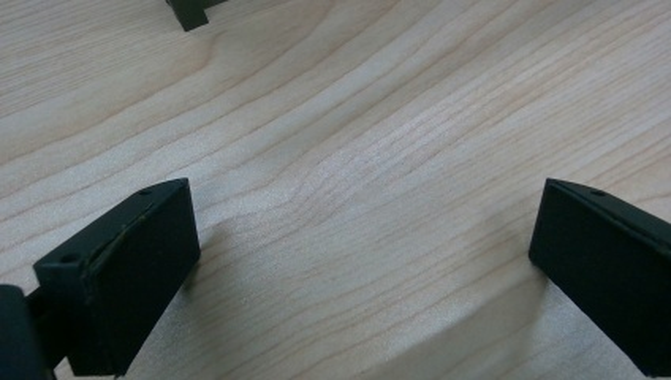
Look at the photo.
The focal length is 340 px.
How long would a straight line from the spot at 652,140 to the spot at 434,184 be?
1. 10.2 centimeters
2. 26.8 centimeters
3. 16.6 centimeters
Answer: 1
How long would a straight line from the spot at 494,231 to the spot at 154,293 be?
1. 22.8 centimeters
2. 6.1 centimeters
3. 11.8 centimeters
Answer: 3
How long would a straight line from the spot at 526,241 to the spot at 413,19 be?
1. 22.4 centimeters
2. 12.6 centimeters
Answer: 2
